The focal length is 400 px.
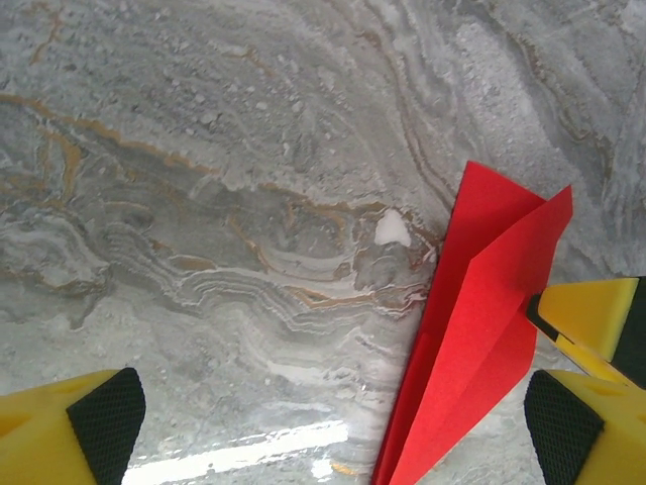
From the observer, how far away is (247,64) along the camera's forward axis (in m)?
0.16

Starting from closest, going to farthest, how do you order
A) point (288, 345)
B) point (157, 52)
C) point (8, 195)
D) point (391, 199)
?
1. point (8, 195)
2. point (157, 52)
3. point (288, 345)
4. point (391, 199)

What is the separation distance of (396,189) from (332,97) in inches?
2.07

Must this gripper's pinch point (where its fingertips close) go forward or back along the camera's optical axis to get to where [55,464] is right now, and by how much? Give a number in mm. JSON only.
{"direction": "back", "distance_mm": 27}

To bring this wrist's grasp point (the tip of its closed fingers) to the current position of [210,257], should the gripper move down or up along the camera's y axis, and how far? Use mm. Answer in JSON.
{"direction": "up", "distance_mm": 30}

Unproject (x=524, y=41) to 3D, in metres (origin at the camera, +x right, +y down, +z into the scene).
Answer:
(0.120, -0.123, 0.240)

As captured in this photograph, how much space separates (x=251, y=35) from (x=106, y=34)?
53 millimetres

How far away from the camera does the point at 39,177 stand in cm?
12.6

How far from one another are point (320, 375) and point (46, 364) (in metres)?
0.10

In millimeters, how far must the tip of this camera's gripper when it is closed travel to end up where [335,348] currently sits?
86

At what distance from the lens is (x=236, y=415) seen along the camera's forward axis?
15.6cm

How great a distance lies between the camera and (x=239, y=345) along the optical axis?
0.515 ft

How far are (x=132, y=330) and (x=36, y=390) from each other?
0.203 feet

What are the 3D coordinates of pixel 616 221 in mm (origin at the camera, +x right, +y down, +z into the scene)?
(213, -16, 290)

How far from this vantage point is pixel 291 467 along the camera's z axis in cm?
16.7

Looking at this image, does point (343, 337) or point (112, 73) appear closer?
point (112, 73)

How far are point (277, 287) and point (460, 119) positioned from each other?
0.14 metres

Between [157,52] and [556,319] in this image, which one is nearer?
[157,52]

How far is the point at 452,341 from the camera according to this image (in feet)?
0.66

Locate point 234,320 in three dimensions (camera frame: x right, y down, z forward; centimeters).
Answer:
(-3.7, 3.1, 15.6)

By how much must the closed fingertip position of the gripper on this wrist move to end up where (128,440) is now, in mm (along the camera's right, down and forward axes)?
(-46, 9, -4)

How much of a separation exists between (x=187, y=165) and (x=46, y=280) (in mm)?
60

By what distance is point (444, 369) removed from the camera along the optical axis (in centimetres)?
20.0

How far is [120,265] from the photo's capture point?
13.7cm

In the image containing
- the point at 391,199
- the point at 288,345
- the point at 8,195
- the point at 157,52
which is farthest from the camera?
the point at 391,199

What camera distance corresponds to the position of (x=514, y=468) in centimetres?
23.6

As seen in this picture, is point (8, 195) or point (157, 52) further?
point (157, 52)
